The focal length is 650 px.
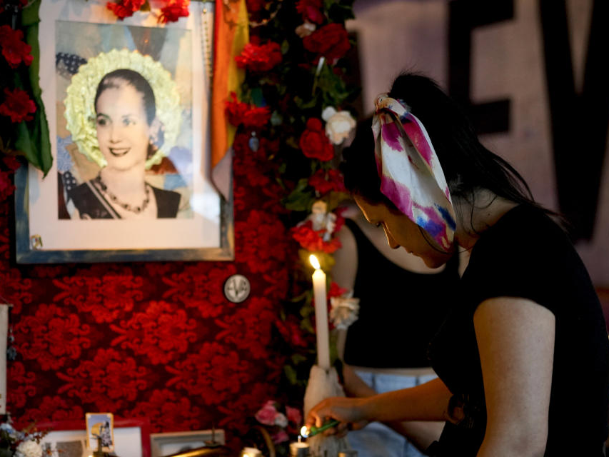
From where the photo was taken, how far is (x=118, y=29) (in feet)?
6.47

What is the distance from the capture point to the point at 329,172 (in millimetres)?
2077

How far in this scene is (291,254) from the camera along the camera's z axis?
2.16 metres

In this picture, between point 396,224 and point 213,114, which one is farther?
point 213,114

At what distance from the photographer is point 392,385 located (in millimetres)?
2099

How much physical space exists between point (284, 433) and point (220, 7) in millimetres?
1355

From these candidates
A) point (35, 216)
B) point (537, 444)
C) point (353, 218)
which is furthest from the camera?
point (353, 218)

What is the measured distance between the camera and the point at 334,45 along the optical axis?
2038 mm

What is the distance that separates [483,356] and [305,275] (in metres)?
1.15

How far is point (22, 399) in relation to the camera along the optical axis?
1932mm

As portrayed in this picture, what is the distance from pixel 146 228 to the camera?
78.4 inches

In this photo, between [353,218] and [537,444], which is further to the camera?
[353,218]

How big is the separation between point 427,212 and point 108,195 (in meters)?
1.15

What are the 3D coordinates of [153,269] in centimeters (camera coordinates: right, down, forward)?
(-47, 13, 204)

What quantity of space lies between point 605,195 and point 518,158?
398 mm

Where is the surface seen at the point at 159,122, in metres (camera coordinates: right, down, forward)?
(-0.45, -0.33, 2.01)

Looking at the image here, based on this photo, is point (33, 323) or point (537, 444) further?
point (33, 323)

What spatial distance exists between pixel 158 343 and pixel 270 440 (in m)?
0.49

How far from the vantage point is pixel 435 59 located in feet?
9.78

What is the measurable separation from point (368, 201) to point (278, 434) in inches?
41.8

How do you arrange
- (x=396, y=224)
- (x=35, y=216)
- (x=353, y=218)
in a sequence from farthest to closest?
(x=353, y=218), (x=35, y=216), (x=396, y=224)

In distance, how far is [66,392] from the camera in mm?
1965

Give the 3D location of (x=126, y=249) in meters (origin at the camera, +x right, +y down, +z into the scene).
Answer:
(-0.54, 0.06, 1.97)
